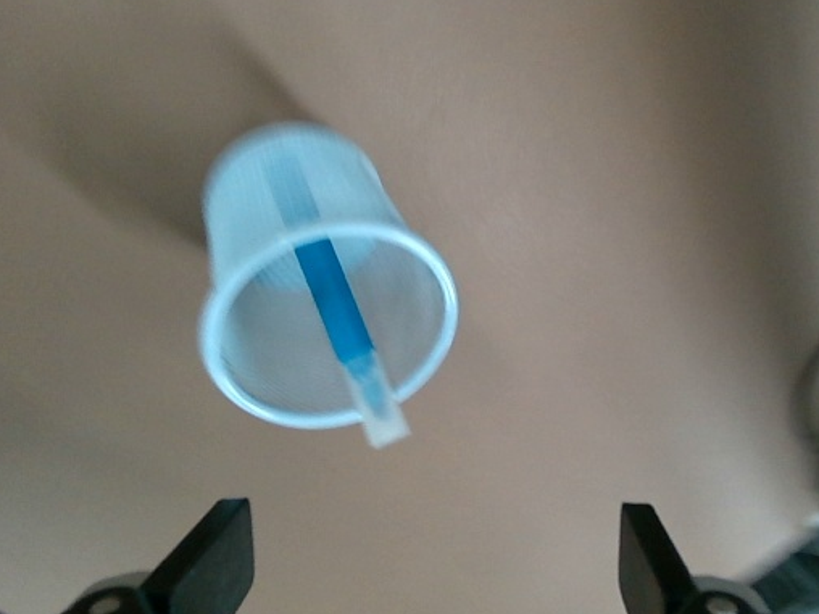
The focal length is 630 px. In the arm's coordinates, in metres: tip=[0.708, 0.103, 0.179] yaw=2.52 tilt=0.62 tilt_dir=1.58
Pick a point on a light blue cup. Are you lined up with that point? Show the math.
Light blue cup: at (323, 307)
Spot straight below the gripper: (353, 318)
Gap right in the image ≈ -0.009 m
Gap up in the image ≈ 0.004 m
Image right, in the arm's axes = (cos(yaw), sin(yaw)) = (cos(2.52), sin(2.52)) = (-0.813, 0.582)
Image up, in the arm's axes = (-sin(yaw), cos(yaw)) = (-0.582, -0.813)
Move = gap right × image right + gap up × image up = -0.009 × (-0.813, 0.582) + 0.004 × (-0.582, -0.813) = (0.005, -0.008) m
New position = tip + move = (0.708, 0.103) + (0.005, -0.008) = (0.713, 0.095) m
Length of the move = √(0.005² + (-0.008)²) = 0.009 m
Lined up (within 0.02 m)? 0.009 < 0.02, so yes
